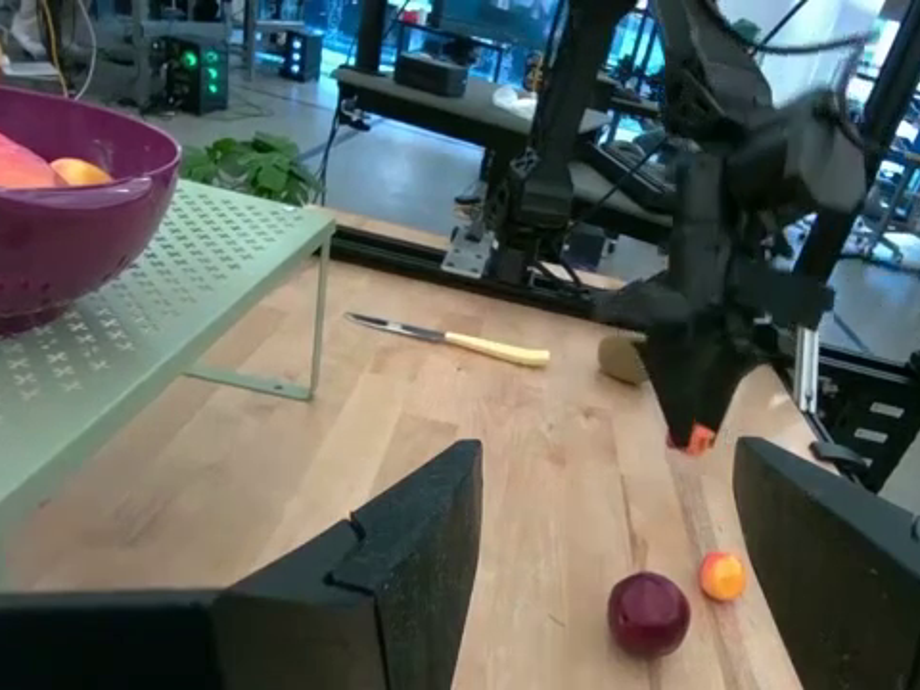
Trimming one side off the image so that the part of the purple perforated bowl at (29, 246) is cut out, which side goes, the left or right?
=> Left
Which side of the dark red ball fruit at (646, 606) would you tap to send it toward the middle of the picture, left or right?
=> Right
